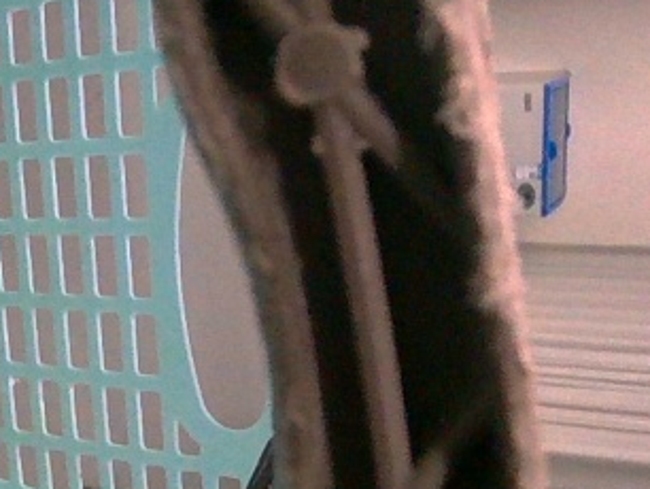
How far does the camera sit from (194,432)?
0.28 m

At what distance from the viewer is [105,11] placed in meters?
0.27

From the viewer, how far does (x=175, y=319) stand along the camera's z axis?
276mm

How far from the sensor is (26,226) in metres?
0.30

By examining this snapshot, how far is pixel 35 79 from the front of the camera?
28.5cm

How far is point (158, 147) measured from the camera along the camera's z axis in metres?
0.27

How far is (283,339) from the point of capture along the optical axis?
0.08 metres

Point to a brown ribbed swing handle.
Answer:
[355, 256]

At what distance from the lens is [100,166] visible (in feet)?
0.93
